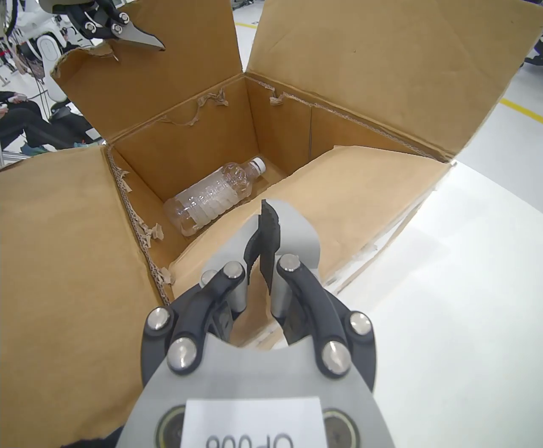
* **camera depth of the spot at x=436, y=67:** 13.8 centimeters
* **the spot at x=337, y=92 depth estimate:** 20.4 centimeters
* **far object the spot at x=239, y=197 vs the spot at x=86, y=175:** The spot at x=239, y=197
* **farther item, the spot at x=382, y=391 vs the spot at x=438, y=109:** The spot at x=382, y=391
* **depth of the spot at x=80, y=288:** 13.9 centimeters
